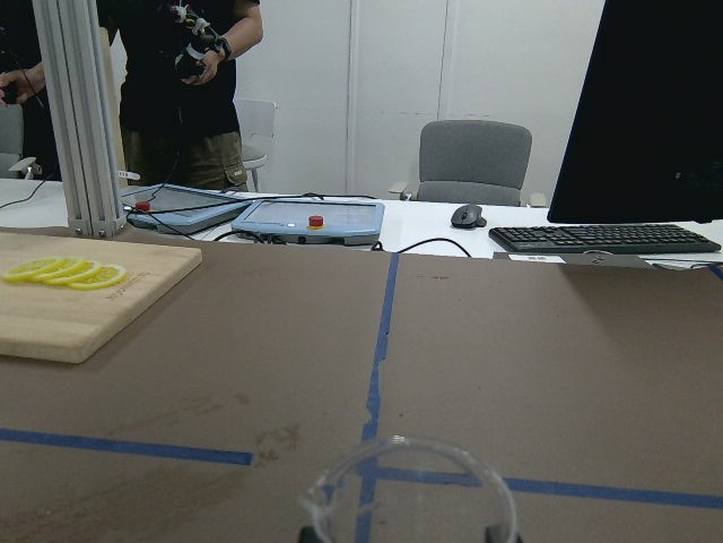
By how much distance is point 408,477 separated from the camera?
316 mm

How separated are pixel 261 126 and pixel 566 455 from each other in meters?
2.077

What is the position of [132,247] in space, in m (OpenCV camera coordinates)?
(-0.276, -0.027, 0.626)

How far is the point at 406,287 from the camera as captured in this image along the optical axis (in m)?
0.589

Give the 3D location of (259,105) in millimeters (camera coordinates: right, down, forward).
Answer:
(-430, -680, 2167)

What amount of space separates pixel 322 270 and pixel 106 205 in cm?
30.0

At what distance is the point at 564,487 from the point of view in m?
0.316

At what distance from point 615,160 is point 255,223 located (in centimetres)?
65.0

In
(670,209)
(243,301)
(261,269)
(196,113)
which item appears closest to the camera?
(243,301)

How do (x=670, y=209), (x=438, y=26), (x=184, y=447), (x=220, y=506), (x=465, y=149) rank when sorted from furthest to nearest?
(x=438, y=26)
(x=465, y=149)
(x=670, y=209)
(x=184, y=447)
(x=220, y=506)

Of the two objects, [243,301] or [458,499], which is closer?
[458,499]

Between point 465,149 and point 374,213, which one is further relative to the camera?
point 465,149

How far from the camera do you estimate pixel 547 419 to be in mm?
378

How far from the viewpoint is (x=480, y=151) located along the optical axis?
209.6cm

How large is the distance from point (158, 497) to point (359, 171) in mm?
2383

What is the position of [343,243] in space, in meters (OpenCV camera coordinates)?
(-0.037, -0.051, 1.015)

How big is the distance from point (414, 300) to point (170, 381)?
0.261 metres

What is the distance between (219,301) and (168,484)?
25.0cm

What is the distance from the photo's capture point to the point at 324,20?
2.345 meters

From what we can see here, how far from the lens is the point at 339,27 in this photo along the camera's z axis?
235.0 centimetres

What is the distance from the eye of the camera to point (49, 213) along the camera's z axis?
1161mm

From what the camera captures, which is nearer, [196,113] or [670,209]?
[670,209]

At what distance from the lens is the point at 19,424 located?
0.352m
